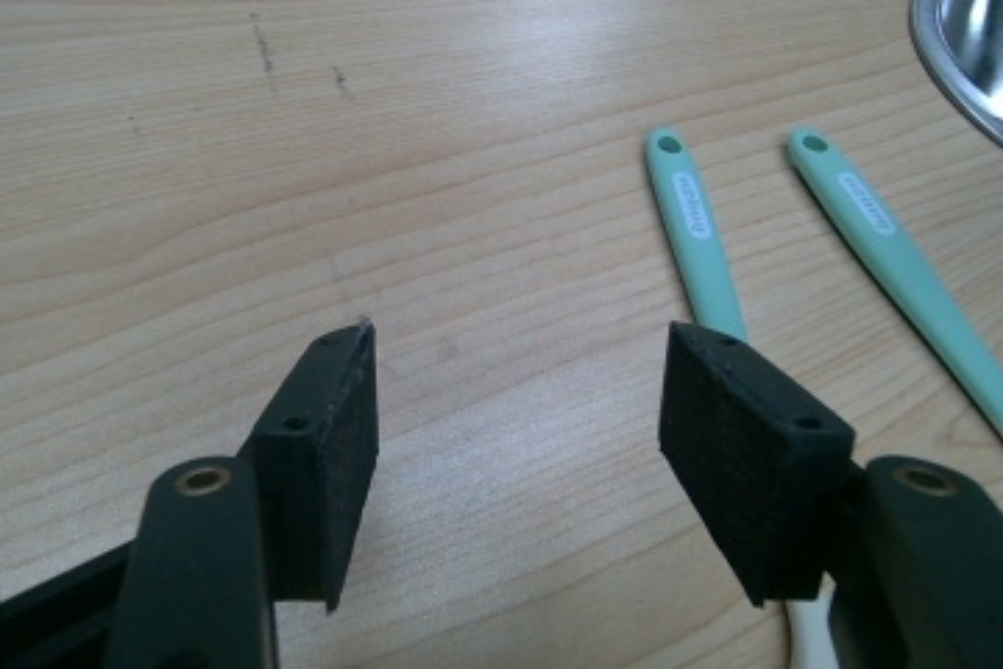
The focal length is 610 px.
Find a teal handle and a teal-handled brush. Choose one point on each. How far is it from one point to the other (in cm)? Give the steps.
Teal handle: pixel (681, 193), depth ~ 17.6 cm
Teal-handled brush: pixel (867, 227), depth ~ 17.7 cm
Gap across the image ~ 5.7 cm
Depth gap = 17.7 - 17.6 = 0.1 cm
Straight-line distance = sqrt(gap across the image**2 + depth gap**2) = sqrt(5.7**2 + 0.1**2) = 5.7 cm
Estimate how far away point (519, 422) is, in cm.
14.7
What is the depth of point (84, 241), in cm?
15.7
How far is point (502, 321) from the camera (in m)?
0.16
